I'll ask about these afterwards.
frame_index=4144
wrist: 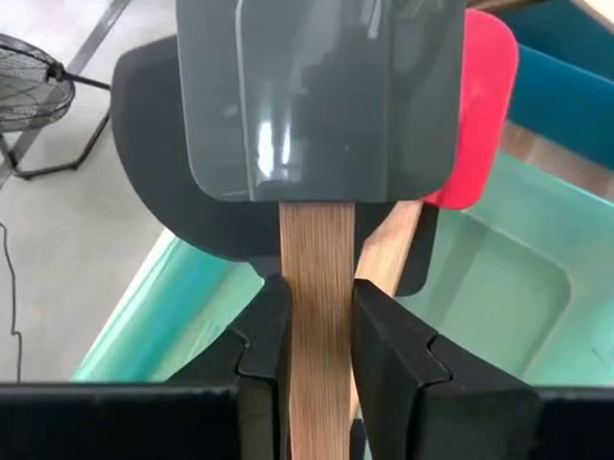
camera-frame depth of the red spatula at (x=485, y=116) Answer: 17.0 cm
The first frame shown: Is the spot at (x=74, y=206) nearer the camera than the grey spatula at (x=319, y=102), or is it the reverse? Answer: the grey spatula at (x=319, y=102)
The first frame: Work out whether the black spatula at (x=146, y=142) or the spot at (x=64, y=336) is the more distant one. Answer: the spot at (x=64, y=336)
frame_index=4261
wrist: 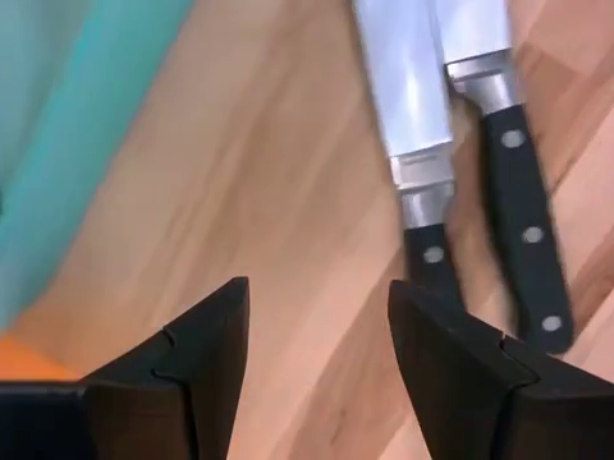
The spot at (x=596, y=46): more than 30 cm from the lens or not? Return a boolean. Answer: false
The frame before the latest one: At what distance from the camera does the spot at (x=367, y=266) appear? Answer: 18.3 cm
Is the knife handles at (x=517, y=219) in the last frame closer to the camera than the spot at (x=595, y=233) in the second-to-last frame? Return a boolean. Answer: true
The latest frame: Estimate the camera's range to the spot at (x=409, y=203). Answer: 15.8 cm
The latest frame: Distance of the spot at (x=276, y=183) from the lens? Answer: 16.8 cm
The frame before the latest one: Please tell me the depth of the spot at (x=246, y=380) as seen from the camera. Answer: 5.7 cm
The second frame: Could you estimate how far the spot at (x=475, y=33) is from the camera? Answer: 15.1 cm
